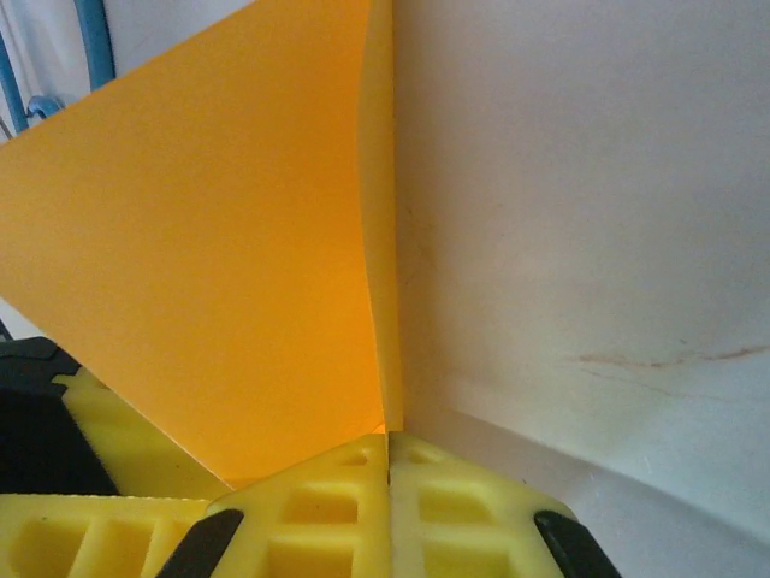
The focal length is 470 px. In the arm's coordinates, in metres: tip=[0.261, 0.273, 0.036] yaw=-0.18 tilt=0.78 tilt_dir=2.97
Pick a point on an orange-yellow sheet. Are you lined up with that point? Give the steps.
Orange-yellow sheet: pixel (183, 241)
Spot straight below the gripper: (465, 399)
Offset right in the image ≈ -0.046 m
Offset up in the image ≈ 0.037 m
Image right, in the arm's axes = (cos(yaw), sin(yaw)) = (cos(-0.18), sin(-0.18)) = (0.984, -0.179)
Image up, in the arm's axes = (-sin(yaw), cos(yaw)) = (0.179, 0.984)
Move = offset right * image right + offset up * image up = -0.046 * (0.984, -0.179) + 0.037 * (0.179, 0.984) = (-0.039, 0.045) m
New position = tip + move = (0.261, 0.273) + (-0.039, 0.045) = (0.222, 0.318) m
Length of the move = sqrt((-0.039)^2 + 0.045^2) = 0.060 m
Lined up (within 0.02 m)? 0.060 >= 0.02, so no
